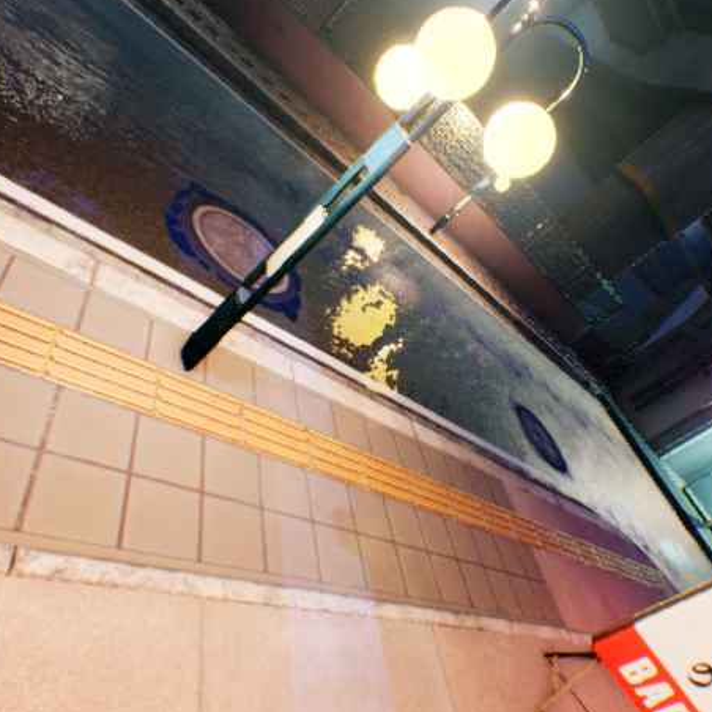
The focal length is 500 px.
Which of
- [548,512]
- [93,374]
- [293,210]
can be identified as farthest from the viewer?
[293,210]

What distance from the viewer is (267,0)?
8.85 meters

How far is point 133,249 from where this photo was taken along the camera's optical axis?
352 centimetres

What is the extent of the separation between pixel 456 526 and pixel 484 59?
10.7ft

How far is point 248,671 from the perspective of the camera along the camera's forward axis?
2.04 m

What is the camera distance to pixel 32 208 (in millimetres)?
3075

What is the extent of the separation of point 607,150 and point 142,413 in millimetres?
43445

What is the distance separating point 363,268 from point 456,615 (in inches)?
184

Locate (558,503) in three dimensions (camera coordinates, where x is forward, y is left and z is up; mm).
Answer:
(6051, -2474, -1784)

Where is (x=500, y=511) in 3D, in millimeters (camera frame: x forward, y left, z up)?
(4679, -1356, -1443)

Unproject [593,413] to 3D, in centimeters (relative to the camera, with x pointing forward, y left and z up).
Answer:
(1367, -660, -158)

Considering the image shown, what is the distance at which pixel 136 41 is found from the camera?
5989 mm

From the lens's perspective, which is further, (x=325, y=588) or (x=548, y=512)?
(x=548, y=512)

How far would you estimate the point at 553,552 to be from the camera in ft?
16.4

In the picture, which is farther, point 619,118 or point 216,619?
point 619,118

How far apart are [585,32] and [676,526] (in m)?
18.2

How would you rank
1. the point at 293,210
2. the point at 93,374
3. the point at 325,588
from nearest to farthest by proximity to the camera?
1. the point at 93,374
2. the point at 325,588
3. the point at 293,210

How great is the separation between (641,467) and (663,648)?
42.3 ft

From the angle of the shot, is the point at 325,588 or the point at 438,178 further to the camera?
the point at 438,178

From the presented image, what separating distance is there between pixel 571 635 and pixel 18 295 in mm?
4593

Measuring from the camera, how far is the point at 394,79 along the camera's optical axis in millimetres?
2339

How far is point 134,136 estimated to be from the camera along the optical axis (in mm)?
4533

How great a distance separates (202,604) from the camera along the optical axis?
6.83ft
